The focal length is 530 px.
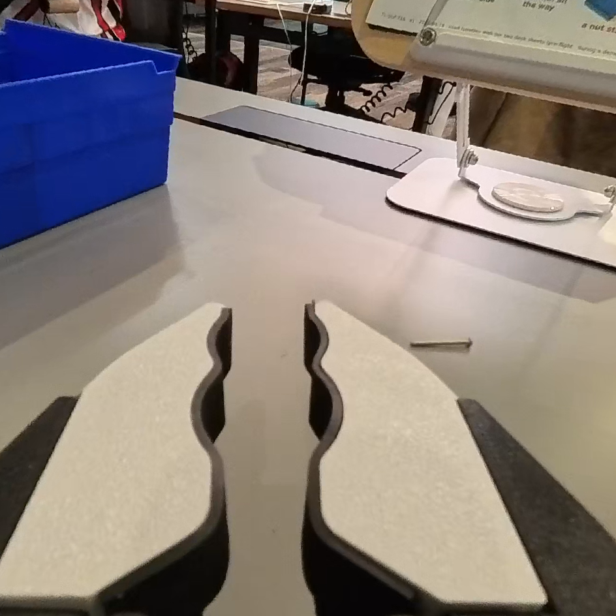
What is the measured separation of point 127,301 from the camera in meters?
0.313

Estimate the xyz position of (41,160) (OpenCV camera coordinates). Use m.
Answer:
(-0.179, -0.097, 0.345)

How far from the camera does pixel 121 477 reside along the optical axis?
0.245 feet

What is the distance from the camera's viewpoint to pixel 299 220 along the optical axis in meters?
0.440

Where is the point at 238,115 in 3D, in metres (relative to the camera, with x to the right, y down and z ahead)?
(-0.093, -0.242, 0.683)

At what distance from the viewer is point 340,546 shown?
0.221 ft

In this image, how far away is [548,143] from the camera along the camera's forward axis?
1.574 m

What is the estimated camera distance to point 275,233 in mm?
415

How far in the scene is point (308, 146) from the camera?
0.604 metres

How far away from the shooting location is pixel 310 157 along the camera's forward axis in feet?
1.897

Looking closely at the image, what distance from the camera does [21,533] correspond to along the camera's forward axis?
6.5 cm
